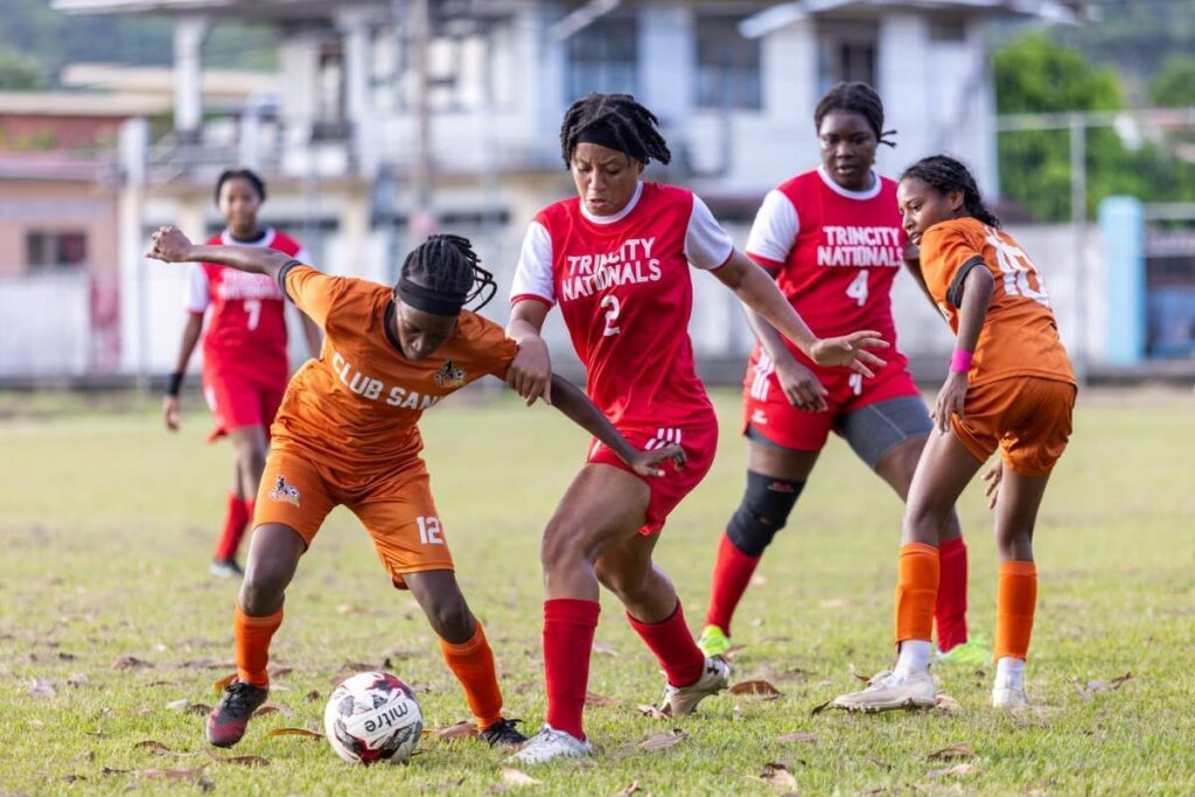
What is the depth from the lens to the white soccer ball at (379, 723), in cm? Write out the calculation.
Opposite edges: (323, 717), (423, 717)
True size across the view ≈ 30.3 cm
Apparent size = 423 - 323 = 100 px
Focal length ≈ 3550 px
Distance = focal length × true size / apparent size = 3550 × 30.3 / 100 = 1075.7 cm
